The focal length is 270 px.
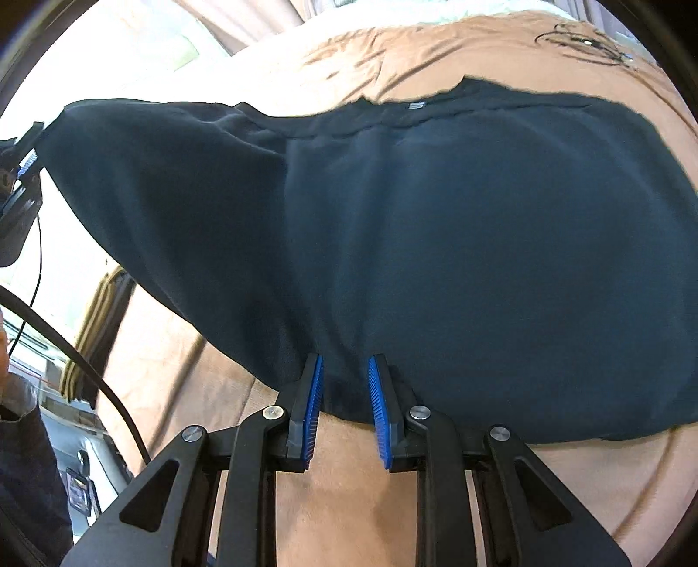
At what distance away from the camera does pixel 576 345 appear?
3.69 inches

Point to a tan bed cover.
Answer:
(349,488)

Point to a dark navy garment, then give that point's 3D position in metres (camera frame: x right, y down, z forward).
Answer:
(436,244), at (0.050, -0.025, 0.143)

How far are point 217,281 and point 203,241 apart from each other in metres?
0.026

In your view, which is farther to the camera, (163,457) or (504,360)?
(504,360)

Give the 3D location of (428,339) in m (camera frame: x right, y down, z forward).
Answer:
(0.041, 0.024, 0.128)

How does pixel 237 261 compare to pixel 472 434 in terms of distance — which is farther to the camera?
pixel 237 261

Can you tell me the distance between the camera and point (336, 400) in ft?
0.459

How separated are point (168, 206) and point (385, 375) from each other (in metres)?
0.151

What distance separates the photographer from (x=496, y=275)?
125 mm

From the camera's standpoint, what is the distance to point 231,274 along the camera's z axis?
0.155 m

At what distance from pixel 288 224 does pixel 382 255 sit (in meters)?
0.071

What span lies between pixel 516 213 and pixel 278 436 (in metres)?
0.158

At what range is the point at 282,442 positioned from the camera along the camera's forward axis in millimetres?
66

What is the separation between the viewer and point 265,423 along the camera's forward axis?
0.224 feet

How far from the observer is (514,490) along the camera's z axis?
0.135ft

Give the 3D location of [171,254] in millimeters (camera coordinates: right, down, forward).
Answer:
(-102, -21, 137)

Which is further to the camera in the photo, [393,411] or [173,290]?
[173,290]

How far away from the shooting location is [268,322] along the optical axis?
0.522ft
